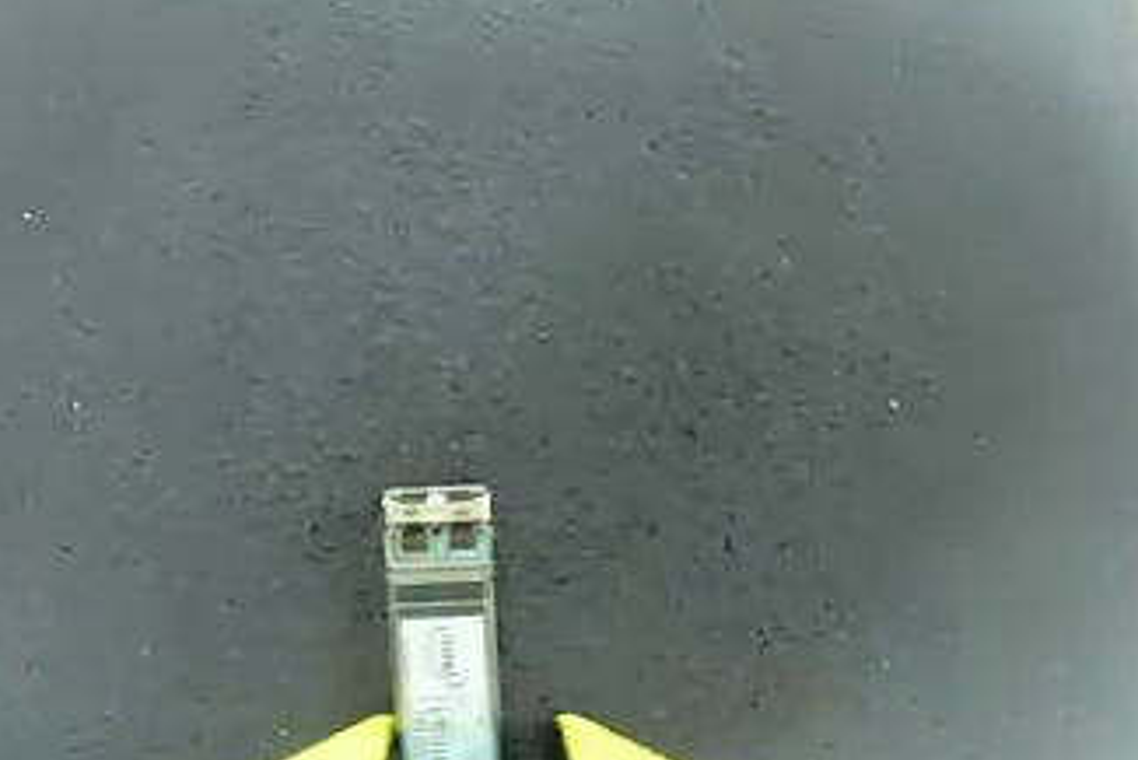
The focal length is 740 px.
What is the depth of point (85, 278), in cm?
10.3
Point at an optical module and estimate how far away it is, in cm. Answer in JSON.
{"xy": [449, 677], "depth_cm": 9.9}
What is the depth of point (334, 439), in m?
0.10
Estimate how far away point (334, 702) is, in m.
0.10
